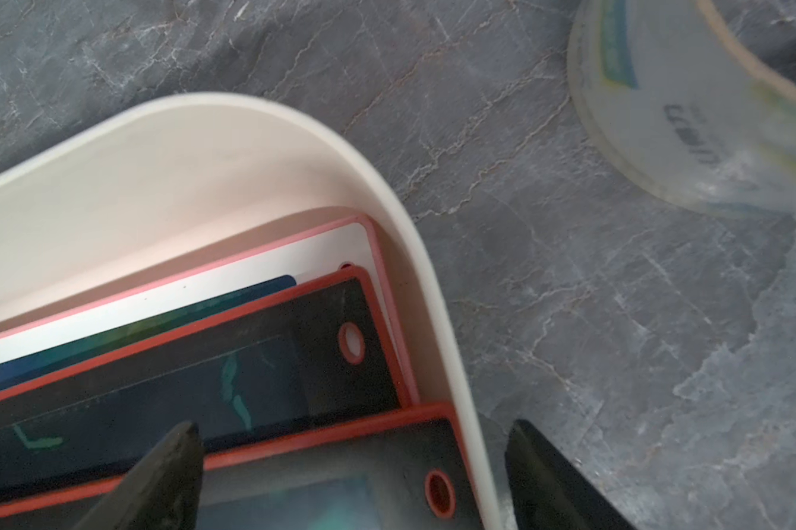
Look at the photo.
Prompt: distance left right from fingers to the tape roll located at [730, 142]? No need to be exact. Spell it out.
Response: eight centimetres to the right

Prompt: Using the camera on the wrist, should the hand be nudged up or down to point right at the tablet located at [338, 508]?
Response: down

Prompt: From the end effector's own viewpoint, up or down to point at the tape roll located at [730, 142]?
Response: up

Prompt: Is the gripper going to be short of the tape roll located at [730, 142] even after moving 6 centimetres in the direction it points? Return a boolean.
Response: false

